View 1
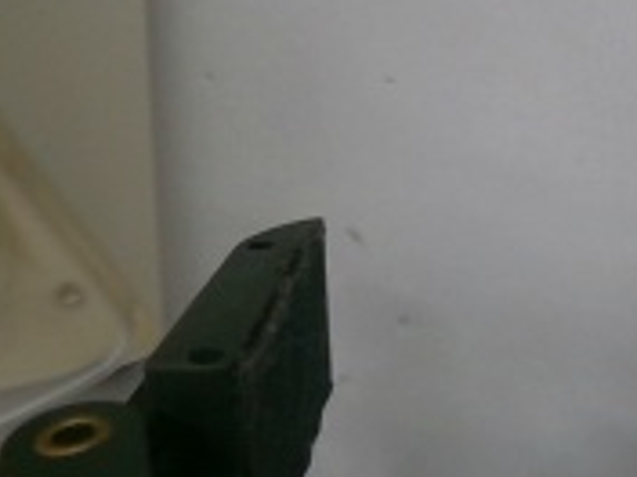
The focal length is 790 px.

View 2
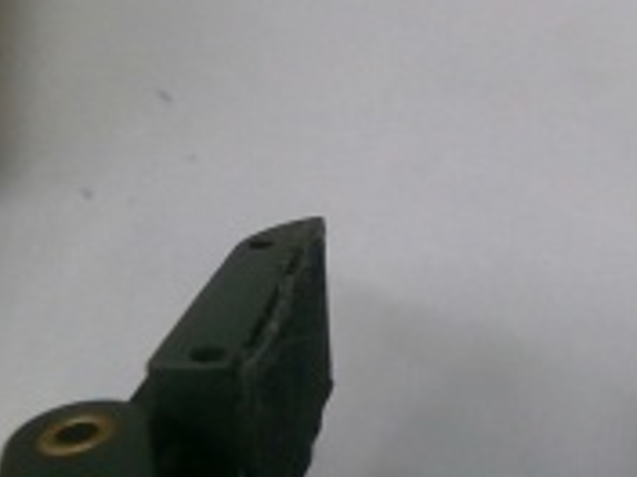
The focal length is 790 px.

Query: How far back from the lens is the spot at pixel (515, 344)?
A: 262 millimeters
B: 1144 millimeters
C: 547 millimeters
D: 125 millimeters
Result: D
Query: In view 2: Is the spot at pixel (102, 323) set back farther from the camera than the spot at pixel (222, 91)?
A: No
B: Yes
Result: A
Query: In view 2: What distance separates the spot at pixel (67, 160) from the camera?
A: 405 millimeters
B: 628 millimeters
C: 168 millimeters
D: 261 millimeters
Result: C
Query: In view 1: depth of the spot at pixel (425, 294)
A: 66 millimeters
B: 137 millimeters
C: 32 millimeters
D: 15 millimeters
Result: B
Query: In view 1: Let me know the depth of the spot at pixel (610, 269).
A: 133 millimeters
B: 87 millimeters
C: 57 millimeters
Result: A
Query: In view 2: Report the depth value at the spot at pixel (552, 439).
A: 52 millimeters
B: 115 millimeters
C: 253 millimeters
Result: B
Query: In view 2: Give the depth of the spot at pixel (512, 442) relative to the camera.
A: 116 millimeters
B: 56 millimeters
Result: A
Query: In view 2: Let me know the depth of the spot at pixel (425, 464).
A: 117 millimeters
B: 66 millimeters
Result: A
